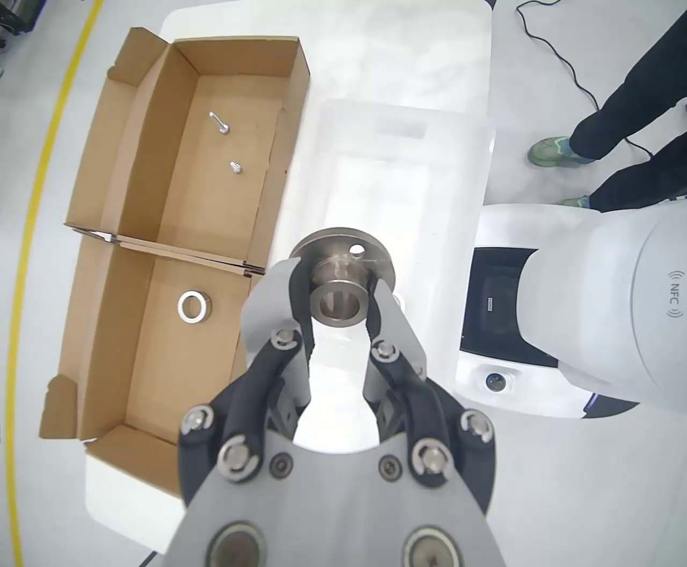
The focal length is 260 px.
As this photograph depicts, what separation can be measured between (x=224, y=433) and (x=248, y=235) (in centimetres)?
36.5

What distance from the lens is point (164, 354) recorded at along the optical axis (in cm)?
41.0

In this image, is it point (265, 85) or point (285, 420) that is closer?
point (285, 420)

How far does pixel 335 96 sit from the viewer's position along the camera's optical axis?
38.8cm

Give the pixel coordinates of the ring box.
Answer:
(161, 365)

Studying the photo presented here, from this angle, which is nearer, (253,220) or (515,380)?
(253,220)

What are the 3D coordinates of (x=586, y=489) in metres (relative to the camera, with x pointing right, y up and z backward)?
(1.034, -0.833, -0.925)

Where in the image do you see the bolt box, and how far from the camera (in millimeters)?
[204, 210], 410 millimeters

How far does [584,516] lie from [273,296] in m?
1.649

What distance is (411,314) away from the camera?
1.164ft

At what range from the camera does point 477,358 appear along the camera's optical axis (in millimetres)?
663

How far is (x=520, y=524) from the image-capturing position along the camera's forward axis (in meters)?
0.959

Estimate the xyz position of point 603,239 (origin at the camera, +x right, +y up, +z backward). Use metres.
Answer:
(0.290, 0.052, -0.258)

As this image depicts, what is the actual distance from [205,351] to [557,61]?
1.739 metres

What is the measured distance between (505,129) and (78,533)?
2.885m

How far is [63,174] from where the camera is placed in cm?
134.1

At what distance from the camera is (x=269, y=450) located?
6.2cm

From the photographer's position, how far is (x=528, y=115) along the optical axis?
102.2 cm

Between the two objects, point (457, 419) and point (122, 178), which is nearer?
point (457, 419)
